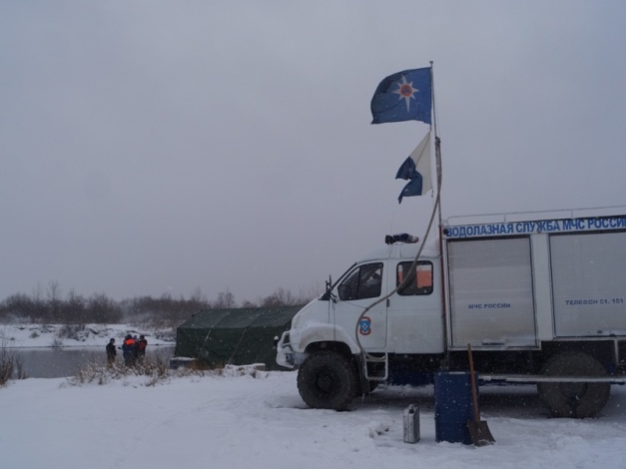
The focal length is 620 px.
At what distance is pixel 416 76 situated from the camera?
12.7 m

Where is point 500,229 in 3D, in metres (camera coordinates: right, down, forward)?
(3.37, -0.10, 11.28)

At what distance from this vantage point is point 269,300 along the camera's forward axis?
6895 centimetres

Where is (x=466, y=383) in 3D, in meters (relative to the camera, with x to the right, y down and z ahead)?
(2.16, 2.10, 8.82)

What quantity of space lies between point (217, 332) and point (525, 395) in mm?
14414

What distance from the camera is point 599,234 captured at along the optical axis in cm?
1088

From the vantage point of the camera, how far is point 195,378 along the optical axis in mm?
17206

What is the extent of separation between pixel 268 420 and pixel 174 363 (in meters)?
13.7

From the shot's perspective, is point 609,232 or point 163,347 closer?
point 609,232

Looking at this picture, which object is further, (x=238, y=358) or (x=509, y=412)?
(x=238, y=358)

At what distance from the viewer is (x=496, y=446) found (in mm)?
8413

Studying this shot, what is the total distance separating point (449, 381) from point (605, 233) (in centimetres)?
428

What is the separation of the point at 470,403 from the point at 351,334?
356cm

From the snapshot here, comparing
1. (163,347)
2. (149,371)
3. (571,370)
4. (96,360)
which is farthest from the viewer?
(163,347)

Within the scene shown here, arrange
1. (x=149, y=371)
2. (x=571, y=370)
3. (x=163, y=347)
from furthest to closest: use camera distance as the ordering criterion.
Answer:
(x=163, y=347)
(x=149, y=371)
(x=571, y=370)

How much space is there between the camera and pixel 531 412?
1155 centimetres

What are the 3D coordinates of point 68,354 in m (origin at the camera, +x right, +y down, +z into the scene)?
(-18.76, 9.23, 47.12)

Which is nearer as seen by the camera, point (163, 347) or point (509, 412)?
point (509, 412)

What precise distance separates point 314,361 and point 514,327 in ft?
12.3

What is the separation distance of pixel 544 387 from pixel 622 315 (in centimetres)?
177

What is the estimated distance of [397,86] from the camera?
12.8 metres

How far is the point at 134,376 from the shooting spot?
16.7m

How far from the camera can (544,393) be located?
1080cm
